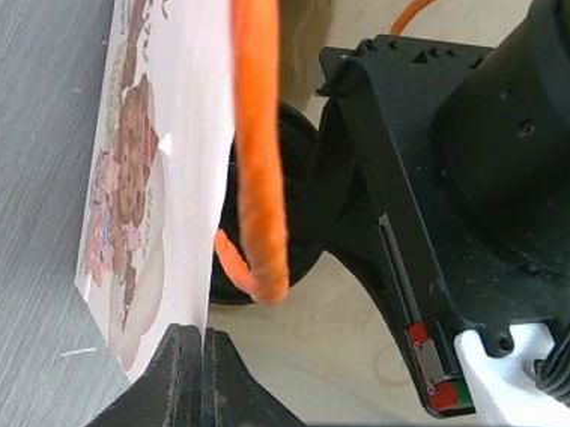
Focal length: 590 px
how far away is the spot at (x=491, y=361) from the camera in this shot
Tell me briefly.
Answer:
Roughly 4.9 in.
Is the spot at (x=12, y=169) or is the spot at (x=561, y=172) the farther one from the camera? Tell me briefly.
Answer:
The farther one is the spot at (x=12, y=169).
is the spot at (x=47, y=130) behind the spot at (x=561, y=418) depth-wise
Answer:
yes
